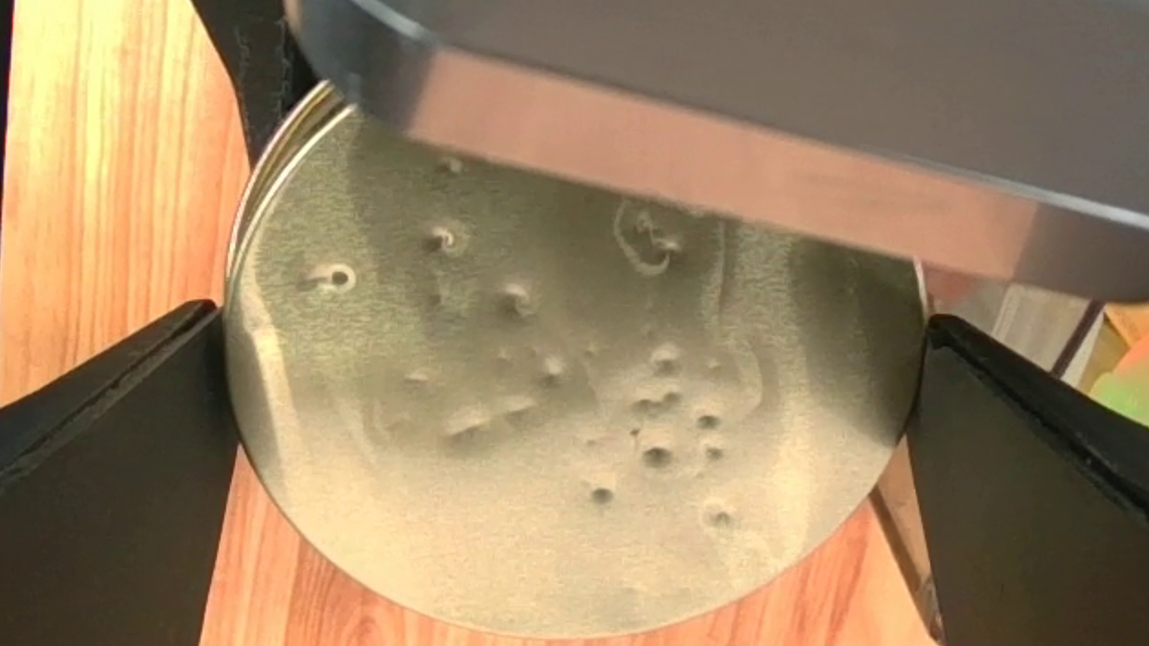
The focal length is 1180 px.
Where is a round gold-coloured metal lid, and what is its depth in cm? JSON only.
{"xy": [573, 382], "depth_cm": 13.9}
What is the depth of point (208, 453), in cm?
13.3
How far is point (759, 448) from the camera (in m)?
0.14
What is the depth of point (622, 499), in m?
0.15
